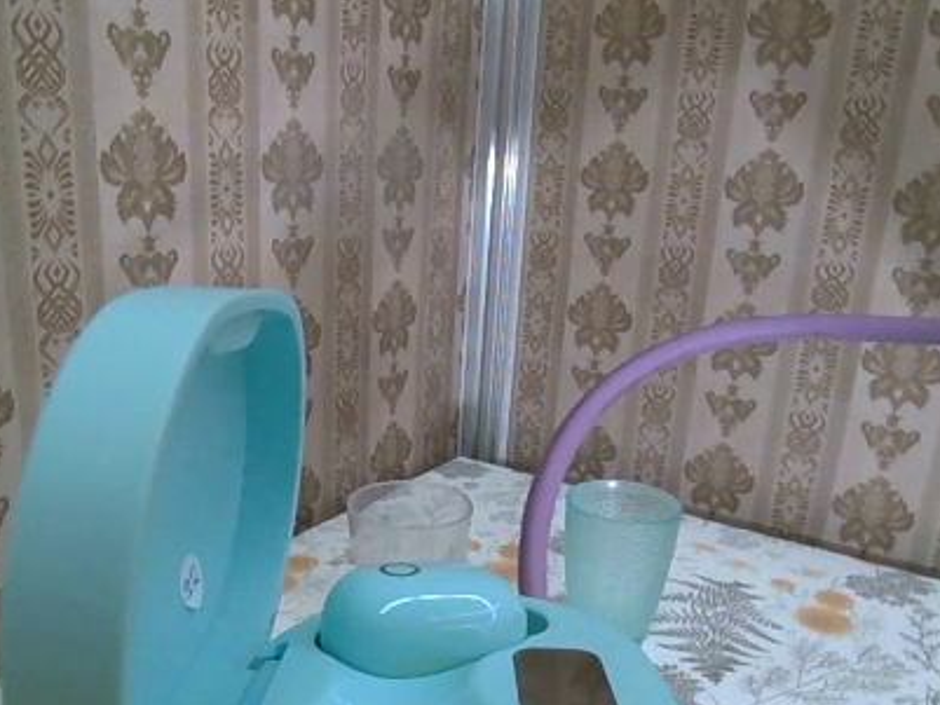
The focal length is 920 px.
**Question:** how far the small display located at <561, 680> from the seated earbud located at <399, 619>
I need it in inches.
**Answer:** 0.6 in

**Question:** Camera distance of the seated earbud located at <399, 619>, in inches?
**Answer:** 3.3 in

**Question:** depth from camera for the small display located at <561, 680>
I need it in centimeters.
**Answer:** 8.1 cm

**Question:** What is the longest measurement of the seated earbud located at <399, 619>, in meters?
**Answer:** 0.020 m

